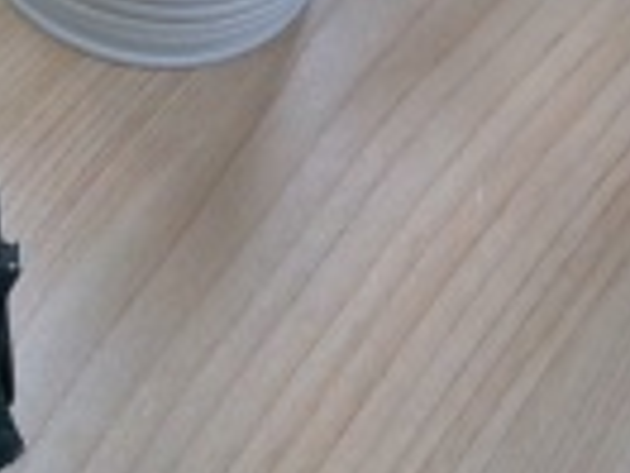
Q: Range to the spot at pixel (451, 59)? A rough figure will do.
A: about 21 centimeters
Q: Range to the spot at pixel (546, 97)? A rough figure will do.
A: about 22 centimeters
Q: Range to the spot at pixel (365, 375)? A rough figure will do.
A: about 18 centimeters
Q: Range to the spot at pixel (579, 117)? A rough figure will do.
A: about 22 centimeters
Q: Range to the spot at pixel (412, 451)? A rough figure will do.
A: about 18 centimeters
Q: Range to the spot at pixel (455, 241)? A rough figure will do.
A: about 20 centimeters
